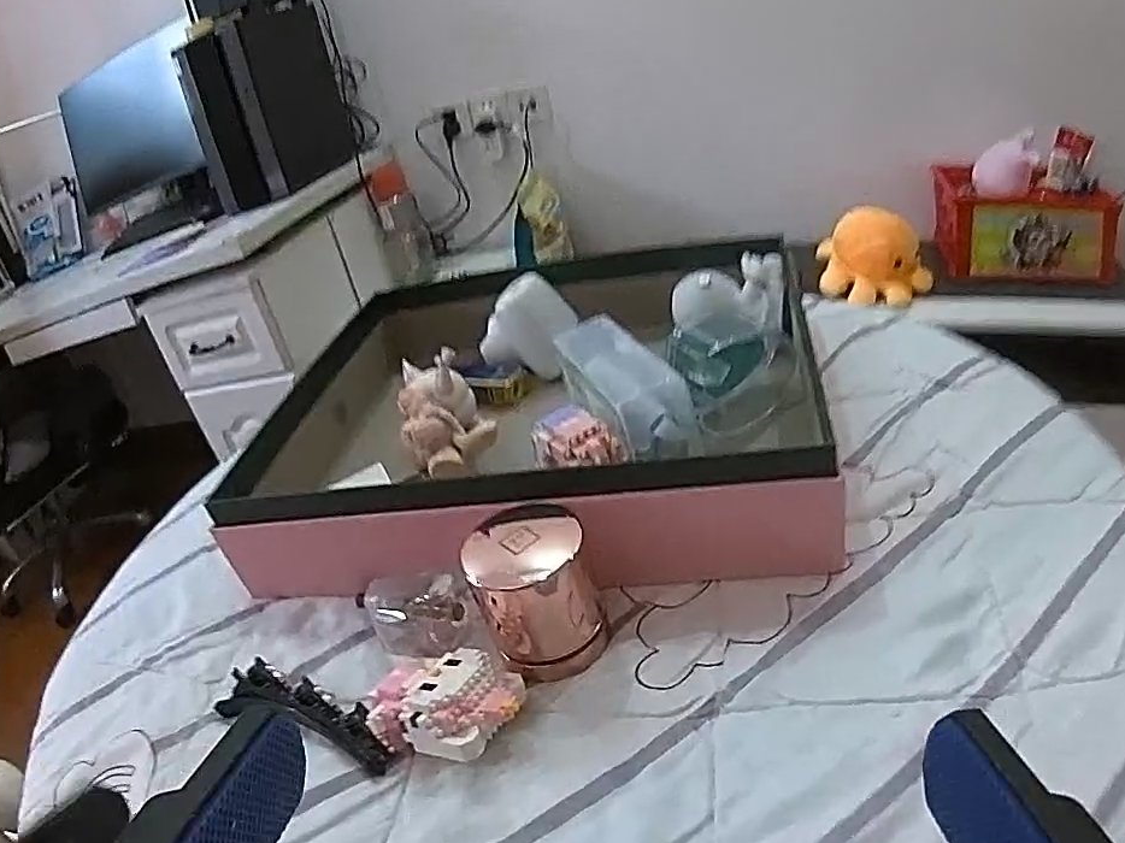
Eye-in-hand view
**how long the rose-gold jar in real life
1) 1.2 inches 2) 1.8 inches 3) 2.5 inches**
3)

**To pick up the rose-gold jar, how wide is it across?
1) 0.8 inches 2) 1.5 inches**
2)

**Say the depth of the storage box at x=753, y=510.
1) 32.8 inches 2) 18.6 inches 3) 10.6 inches 4) 57.6 inches**
3)

